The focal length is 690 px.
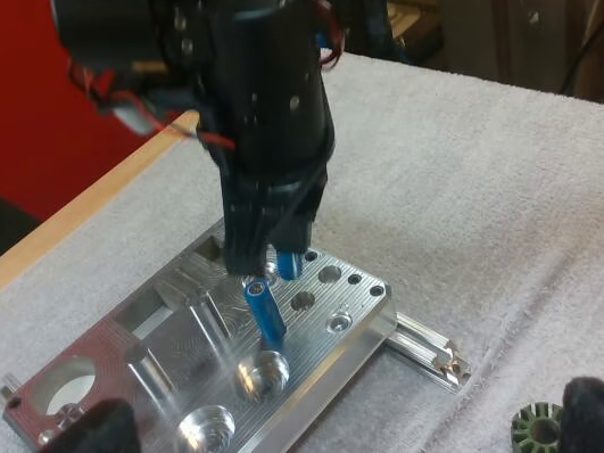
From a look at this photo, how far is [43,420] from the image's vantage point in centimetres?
47.7

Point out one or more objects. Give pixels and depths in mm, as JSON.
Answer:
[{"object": "fixture", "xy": [173, 337], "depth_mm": 499}]

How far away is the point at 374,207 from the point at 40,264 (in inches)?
12.80

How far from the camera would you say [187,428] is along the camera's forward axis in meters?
0.442

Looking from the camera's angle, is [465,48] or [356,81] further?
[465,48]

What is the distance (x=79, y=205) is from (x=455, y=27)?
103.8cm

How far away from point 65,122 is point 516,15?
83.5 cm

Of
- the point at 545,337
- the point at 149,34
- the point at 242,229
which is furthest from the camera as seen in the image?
the point at 545,337

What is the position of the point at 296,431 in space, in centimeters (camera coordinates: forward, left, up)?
(45.1, 0.4, -13.3)

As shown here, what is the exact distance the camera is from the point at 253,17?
28.5 centimetres

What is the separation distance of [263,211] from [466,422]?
0.691 ft

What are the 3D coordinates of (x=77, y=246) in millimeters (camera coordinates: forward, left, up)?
(683, 217, -19)

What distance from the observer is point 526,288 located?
0.515 metres

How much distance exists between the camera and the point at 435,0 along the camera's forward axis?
1.720 meters

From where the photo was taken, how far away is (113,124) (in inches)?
43.43

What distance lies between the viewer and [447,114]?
0.692 meters

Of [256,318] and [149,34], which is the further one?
[256,318]

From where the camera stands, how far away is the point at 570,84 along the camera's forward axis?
3.989ft
